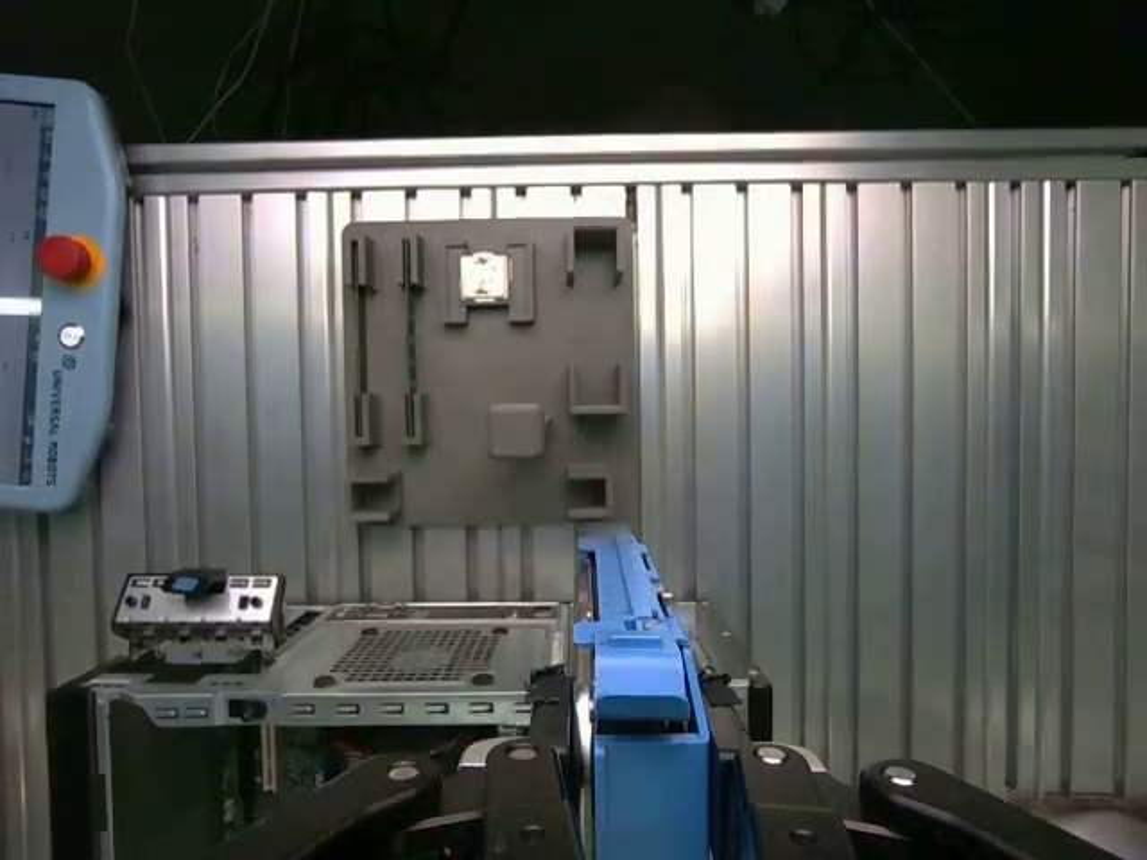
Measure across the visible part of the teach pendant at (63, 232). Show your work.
Real size ≈ 29.0 cm
Opposite edges: (63, 81), (63, 509)
Size in the image = 509 − 81 = 428 px
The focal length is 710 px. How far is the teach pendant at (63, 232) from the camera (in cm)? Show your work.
Depth = focal length × real size / size in the image = 710 × 29.0 / 428 = 48.1 cm
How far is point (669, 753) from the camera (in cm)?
12.5
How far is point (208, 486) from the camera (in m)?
0.516
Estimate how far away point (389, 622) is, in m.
0.463
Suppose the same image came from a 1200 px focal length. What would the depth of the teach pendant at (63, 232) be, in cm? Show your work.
Depth = focal length × real size / size in the image = 1200 × 29.0 / 428 = 81.3 cm
